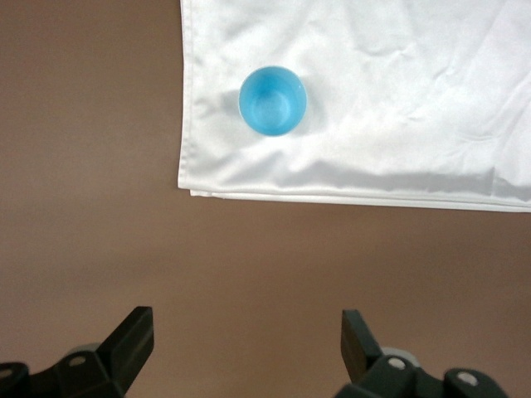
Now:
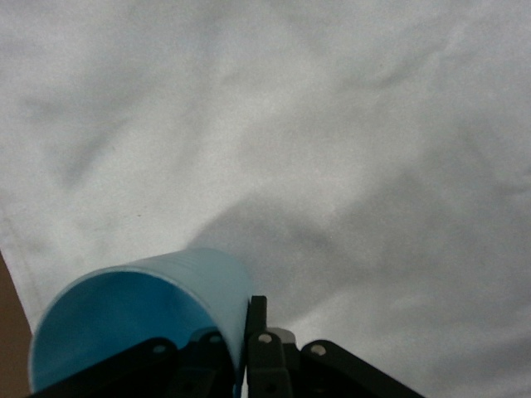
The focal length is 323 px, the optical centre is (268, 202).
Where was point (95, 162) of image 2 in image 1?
[240, 34]
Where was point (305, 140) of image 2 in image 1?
[332, 64]
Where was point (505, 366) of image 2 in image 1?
[368, 186]
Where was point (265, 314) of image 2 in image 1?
on the gripper
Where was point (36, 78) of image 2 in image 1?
out of view
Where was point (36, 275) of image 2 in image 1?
[193, 73]
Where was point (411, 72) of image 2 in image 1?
[386, 54]
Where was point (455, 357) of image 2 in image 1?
[352, 176]
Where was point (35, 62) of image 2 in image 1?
out of view
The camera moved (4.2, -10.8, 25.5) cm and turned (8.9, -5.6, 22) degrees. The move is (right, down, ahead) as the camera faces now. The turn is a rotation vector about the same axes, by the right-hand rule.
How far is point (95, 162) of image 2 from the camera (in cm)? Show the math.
Same point in image 1: (240, 34)
Lens distortion: small
Corrected for the turn = (240, 34) rotated by (-8.9, 5.6, -22) degrees = (224, 109)
Shift in x = 224 - 95 = 129 px
Pixels from centre = 224 - 268 = -44 px
Depth = (focal length * move right - pixels from centre * move ahead) / shift = (323 * 4.2 - (-44) * 25.5) / 129 = (1356.6 - (-1122)) / 129 = 2478.6 / 129 = 19.2 cm
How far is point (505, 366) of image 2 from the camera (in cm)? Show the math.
Same point in image 1: (368, 186)
Lens distortion: small
Corrected for the turn = (368, 186) rotated by (-8.9, 5.6, -22) degrees = (398, 192)
Shift in y = 192 - 366 = -174 px
Pixels from centre = 192 - 202 = -10 px
Depth = (focal length * move down - pixels from centre * move ahead) / shift = (323 * (-10.8) - (-10) * 25.5) / (-174) = (-3488.4 - (-255)) / (-174) = -3233.4 / (-174) = 18.6 cm
